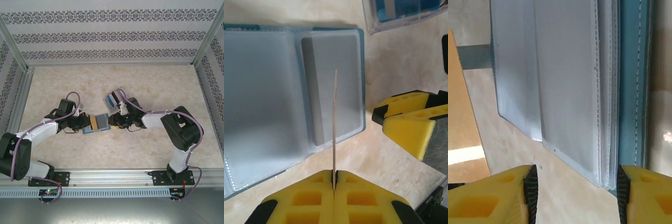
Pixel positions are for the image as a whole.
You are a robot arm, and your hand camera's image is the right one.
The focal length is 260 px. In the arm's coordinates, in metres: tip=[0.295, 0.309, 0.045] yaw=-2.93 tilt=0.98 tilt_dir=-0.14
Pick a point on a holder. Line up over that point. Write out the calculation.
Holder: pixel (583, 63)
Spot straight below the gripper: (621, 161)
Error right in the image ≈ -0.019 m
Error up in the image ≈ 0.038 m
Image right, in the arm's axes = (cos(yaw), sin(yaw)) = (cos(-2.93), sin(-2.93)) = (-0.978, -0.210)
Image up, in the arm's axes = (-sin(yaw), cos(yaw)) = (0.210, -0.978)
Move = error right × image right + error up × image up = -0.019 × (-0.978, -0.210) + 0.038 × (0.210, -0.978) = (0.027, -0.033) m
Goal = tip + move = (0.295, 0.309) + (0.027, -0.033) = (0.322, 0.276) m
Length of the move = √(0.027² + (-0.033)²) = 0.043 m
Lined up to begin with (within 0.02 m)? 0.043 ≥ 0.02, so no
